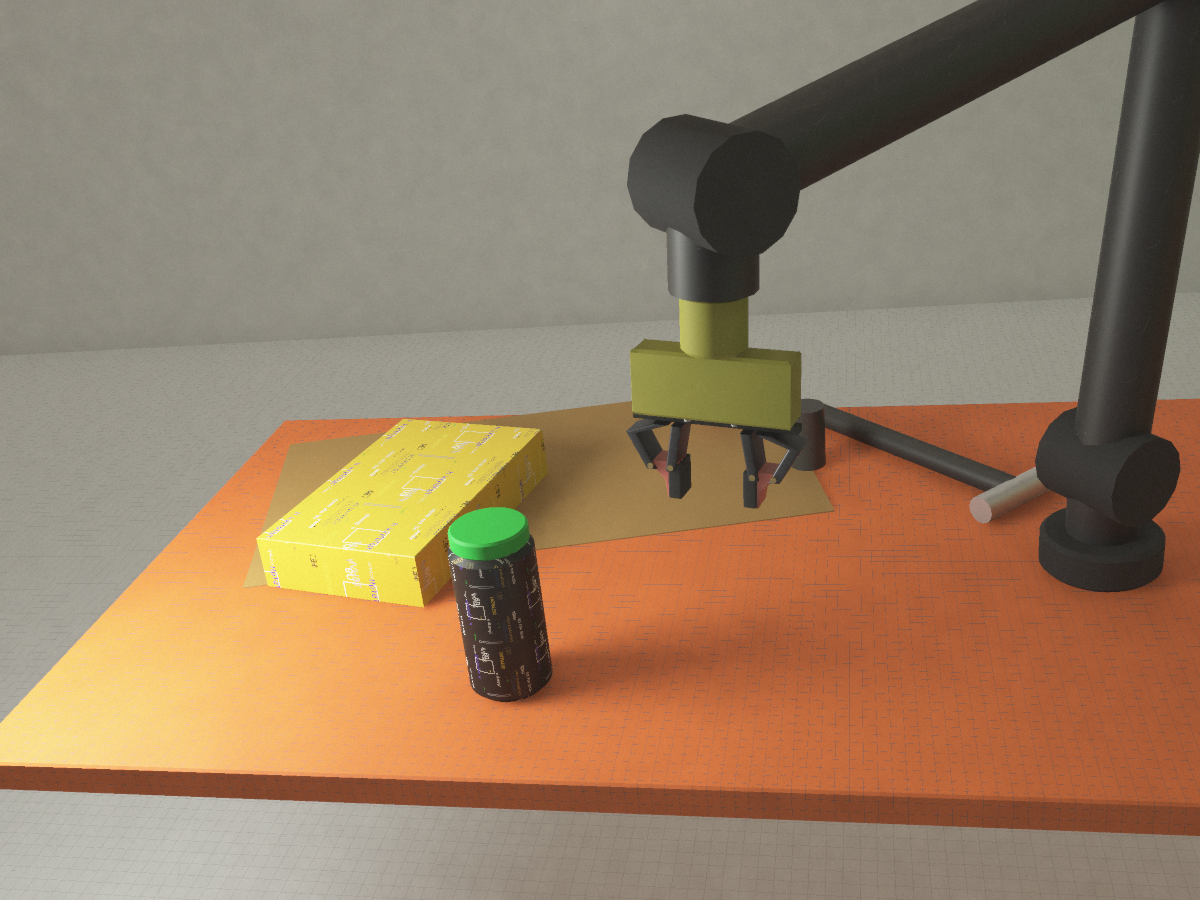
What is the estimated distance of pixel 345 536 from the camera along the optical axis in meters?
1.22

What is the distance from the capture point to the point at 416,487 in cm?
130.4

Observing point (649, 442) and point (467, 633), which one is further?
point (467, 633)

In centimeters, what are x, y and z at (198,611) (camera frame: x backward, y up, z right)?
(-123.5, -15.5, -38.4)

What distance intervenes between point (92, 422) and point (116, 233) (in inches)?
27.53

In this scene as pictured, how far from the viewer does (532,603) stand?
3.354 feet

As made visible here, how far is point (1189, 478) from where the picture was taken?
1.27 meters

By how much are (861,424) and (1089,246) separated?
245.1 cm

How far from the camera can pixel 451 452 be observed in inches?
54.04

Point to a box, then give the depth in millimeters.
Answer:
(400,510), 1261 millimeters

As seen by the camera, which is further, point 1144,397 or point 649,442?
point 1144,397

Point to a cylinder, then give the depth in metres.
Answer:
(816, 436), 1.353 metres

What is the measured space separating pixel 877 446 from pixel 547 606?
0.43 meters

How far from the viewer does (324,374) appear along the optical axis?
368.2 cm

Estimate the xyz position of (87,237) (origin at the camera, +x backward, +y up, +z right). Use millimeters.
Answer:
(-3926, 647, -1560)

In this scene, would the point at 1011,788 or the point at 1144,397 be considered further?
the point at 1144,397

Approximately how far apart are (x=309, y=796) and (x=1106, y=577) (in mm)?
682

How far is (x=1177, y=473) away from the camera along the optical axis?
108.7 centimetres

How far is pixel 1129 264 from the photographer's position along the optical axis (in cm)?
101.7
